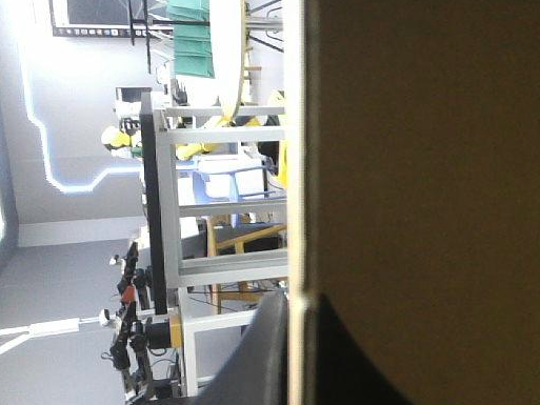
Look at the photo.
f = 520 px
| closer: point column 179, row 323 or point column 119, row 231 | point column 179, row 323 |
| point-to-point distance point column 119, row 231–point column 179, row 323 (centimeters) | 391 |
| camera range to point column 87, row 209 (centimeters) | 562 |
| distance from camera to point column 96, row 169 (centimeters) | 551 |
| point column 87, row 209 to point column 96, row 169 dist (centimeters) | 45 |
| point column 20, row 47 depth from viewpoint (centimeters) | 505 |
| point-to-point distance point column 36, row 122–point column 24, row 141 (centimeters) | 22 |
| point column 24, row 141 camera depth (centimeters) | 529 |
